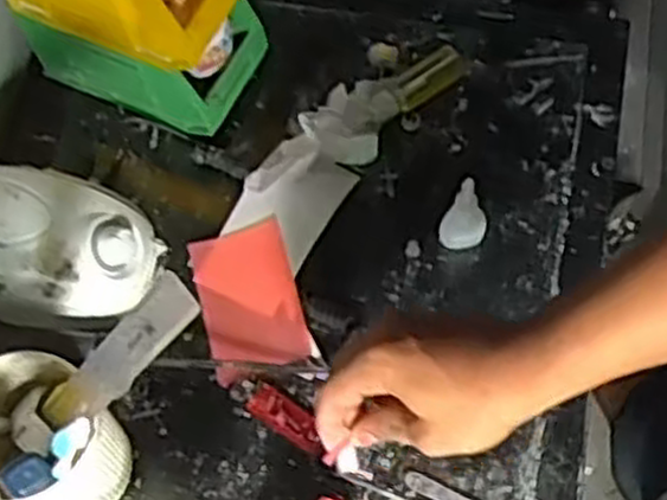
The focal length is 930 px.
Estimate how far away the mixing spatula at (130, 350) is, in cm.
54.0
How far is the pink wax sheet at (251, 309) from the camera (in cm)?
71.4
